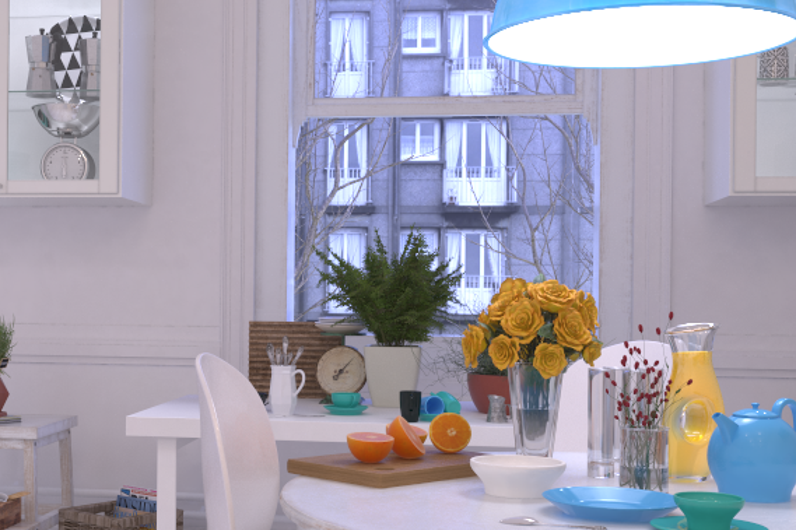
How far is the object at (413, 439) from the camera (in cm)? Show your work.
Opposite edges: (348, 443), (471, 432)
Physical size ≈ 21.8 cm
Size in pixels = √((471 − 348)² + (443 − 432)²) = 123 px
Focal length ≈ 1240 px
Distance from the camera = focal length × physical size / size in pixels = 1240 × 21.8 / 123 = 219.8 cm
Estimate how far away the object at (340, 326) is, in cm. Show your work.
Opposite edges: (315, 324), (365, 326)
Physical size ≈ 14.8 cm
Size in pixels = √((365 − 315)² + (326 − 324)²) = 50 px
Distance from the camera = focal length × physical size / size in pixels = 1240 × 14.8 / 50 = 367.0 cm
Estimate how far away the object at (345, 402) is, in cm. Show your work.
Opposite edges: (322, 406), (367, 406)
Physical size ≈ 12.1 cm
Size in pixels = 367 − 322 = 45 px
Distance from the camera = focal length × physical size / size in pixels = 1240 × 12.1 / 45 = 333.4 cm
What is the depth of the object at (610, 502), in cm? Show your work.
Opposite edges: (543, 497), (674, 499)
Physical size ≈ 18.6 cm
Size in pixels = √((674 − 543)² + (499 − 497)²) = 131 px
Distance from the camera = focal length × physical size / size in pixels = 1240 × 18.6 / 131 = 176.1 cm
